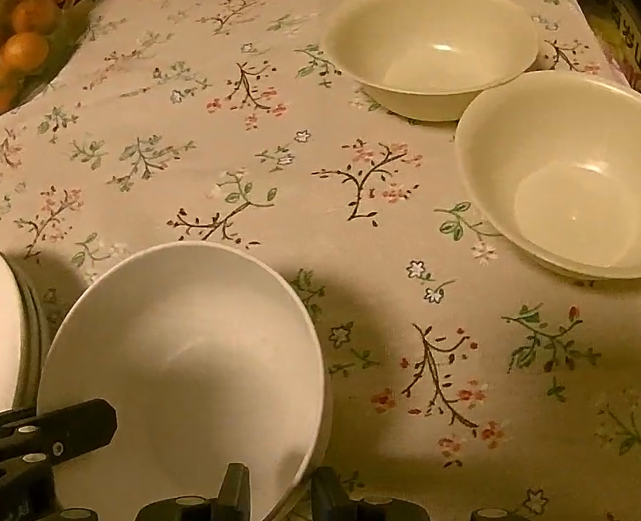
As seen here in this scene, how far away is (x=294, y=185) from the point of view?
0.875ft

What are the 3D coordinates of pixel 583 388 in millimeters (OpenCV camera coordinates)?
(106, 47, 187)

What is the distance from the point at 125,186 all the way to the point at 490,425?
23.7 centimetres

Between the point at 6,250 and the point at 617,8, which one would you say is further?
the point at 617,8

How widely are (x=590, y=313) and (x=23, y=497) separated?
8.50 inches

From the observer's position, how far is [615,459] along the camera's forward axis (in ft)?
0.554

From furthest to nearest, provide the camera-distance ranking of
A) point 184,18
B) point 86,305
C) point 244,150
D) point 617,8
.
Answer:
point 617,8, point 184,18, point 244,150, point 86,305

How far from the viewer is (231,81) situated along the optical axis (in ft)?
1.066

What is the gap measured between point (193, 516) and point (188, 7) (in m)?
0.422

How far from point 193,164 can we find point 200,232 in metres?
0.049

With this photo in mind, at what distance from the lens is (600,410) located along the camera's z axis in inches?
7.11

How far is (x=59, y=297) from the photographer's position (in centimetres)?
26.3

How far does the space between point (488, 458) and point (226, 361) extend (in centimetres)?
10.4

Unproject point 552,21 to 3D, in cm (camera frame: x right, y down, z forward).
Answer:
(15.5, -16.5, 30.2)

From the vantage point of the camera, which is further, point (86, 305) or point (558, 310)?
point (558, 310)

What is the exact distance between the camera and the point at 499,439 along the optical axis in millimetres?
183

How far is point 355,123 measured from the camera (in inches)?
11.20

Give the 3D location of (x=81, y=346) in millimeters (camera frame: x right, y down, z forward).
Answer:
(-84, 28, 170)

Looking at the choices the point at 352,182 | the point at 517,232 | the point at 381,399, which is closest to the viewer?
the point at 381,399

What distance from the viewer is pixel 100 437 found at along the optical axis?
0.154 metres

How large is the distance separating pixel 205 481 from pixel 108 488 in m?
0.035

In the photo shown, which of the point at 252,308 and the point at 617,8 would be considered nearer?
the point at 252,308

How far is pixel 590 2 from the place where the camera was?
1.987 ft
